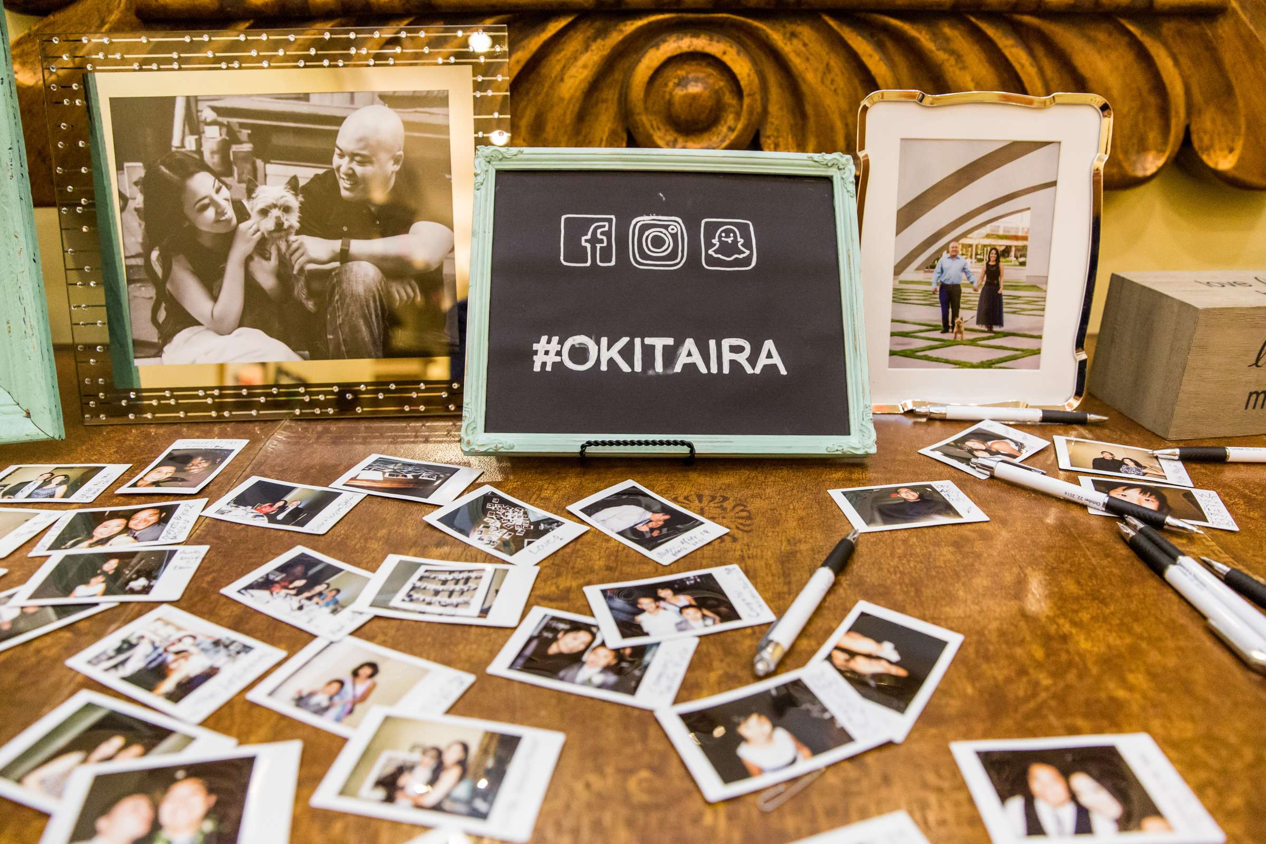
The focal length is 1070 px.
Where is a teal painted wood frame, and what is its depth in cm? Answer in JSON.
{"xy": [670, 162], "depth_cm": 72.4}
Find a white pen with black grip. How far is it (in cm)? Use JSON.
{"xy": [802, 607], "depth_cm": 53.0}
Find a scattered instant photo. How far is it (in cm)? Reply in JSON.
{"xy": [771, 730], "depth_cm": 46.7}
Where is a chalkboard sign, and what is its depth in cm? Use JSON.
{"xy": [663, 303], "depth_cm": 70.8}
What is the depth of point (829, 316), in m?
0.71
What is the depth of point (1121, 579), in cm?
56.8
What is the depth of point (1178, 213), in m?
0.90
